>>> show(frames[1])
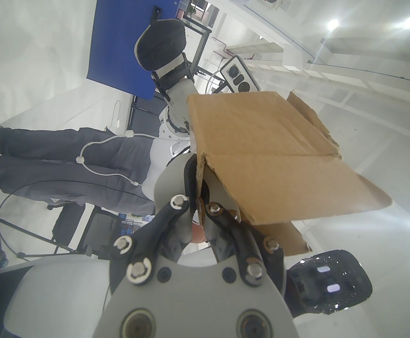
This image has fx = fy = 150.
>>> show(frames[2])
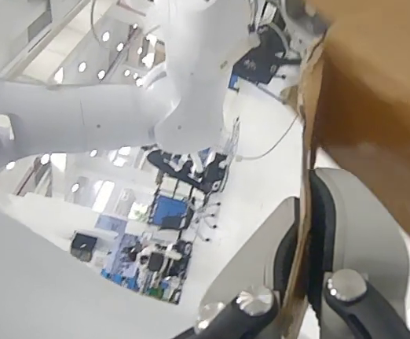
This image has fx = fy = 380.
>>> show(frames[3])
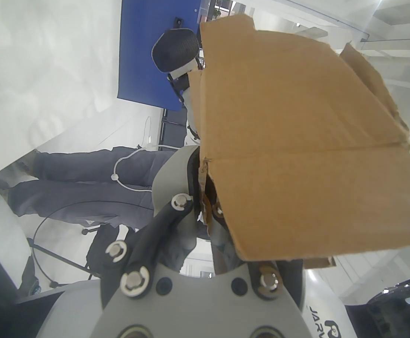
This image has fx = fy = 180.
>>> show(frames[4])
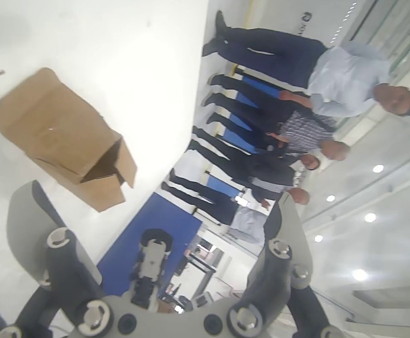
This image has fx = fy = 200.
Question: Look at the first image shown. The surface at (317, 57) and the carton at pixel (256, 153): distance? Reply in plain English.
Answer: Approximately 6.24 meters.

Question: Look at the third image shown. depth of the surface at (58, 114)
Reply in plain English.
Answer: About 0.30 meters from the camera.

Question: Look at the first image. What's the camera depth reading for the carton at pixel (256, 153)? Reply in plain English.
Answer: It's 0.09 meters away.

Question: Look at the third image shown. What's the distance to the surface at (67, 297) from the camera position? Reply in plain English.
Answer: That's 0.38 meters.

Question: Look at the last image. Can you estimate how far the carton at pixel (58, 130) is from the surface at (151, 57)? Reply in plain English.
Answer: About 0.22 meters.

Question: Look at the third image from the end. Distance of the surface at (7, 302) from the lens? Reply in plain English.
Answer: Looks like 0.30 meters.

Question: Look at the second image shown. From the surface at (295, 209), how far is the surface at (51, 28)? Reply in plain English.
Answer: 6.65 meters

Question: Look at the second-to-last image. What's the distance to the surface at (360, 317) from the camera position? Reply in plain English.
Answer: Approximately 0.36 meters.

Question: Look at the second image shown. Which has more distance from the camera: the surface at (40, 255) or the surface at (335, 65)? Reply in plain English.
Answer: The surface at (40, 255) lies farther out.

